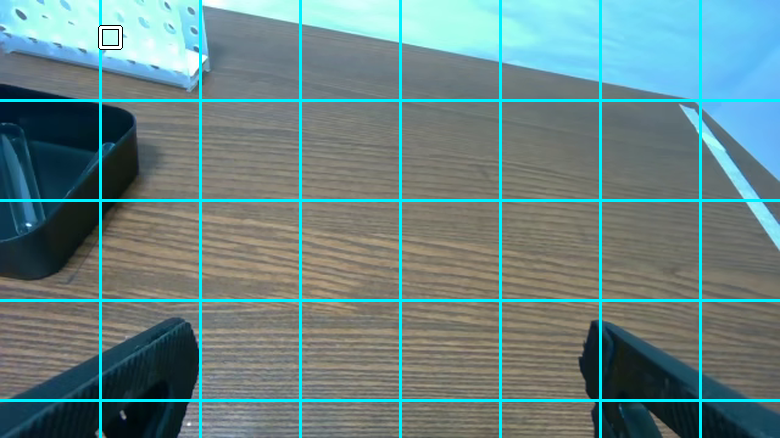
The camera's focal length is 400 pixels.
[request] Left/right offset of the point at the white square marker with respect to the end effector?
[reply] Maybe 27.6 centimetres to the left.
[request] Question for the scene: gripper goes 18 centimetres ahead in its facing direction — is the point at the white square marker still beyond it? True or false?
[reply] True.
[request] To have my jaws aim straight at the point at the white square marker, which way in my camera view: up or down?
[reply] Up, as the camera sees it.
